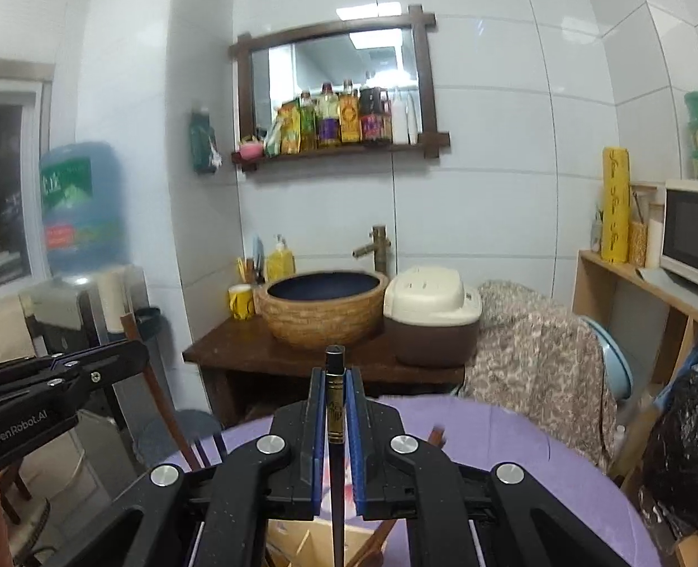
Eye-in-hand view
Operator: I want to know how far the spot at pixel (410,73) is from the camera. Use meters. Digits only.
Robot: 1.034
Operator: I want to know how far the spot at pixel (594,423) is from the camera. Use meters. Digits only.
Robot: 0.711
Operator: I want to know how far the spot at pixel (570,533) is from the camera. Use meters. Digits only.
Robot: 0.045
